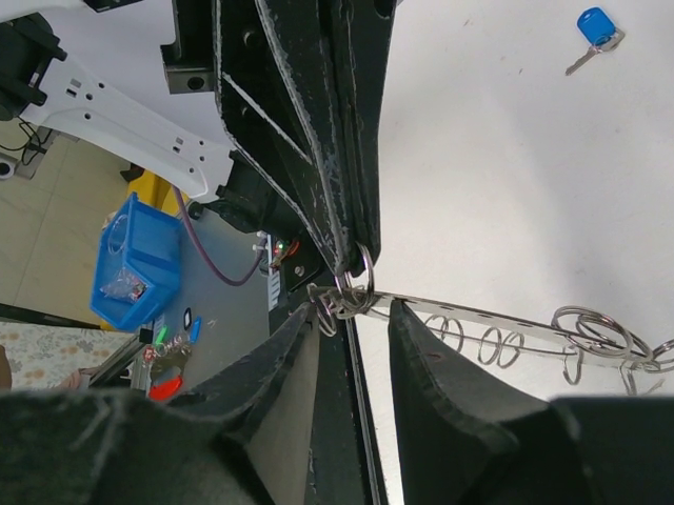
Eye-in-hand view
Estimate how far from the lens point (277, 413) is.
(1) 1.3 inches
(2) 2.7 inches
(2)
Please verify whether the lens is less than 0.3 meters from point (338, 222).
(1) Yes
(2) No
(1)
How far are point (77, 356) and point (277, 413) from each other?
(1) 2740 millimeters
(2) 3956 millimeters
(1)
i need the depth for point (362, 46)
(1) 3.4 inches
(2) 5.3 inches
(2)
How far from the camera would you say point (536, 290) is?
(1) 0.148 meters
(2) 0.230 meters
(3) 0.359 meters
(3)
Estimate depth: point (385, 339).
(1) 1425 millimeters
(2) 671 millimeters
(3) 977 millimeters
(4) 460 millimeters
(4)
